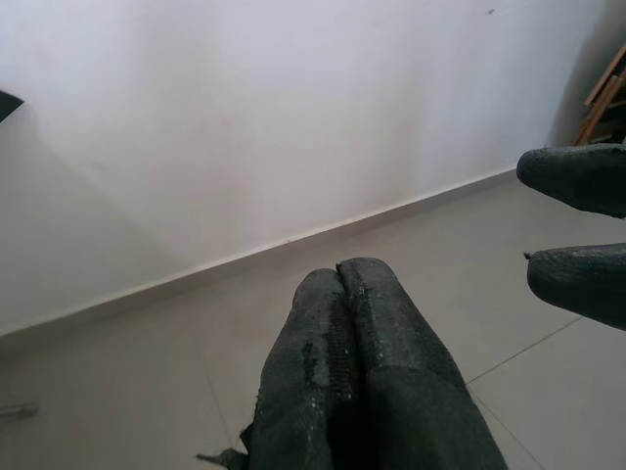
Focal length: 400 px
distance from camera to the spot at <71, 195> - 0.88 m.
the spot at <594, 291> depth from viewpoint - 0.13 m.
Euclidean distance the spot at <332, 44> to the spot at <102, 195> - 0.64 m.
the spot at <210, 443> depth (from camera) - 0.83 m.
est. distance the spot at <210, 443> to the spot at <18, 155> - 0.71 m.
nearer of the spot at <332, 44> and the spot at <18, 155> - The spot at <18, 155>.
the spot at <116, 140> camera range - 0.86 m.
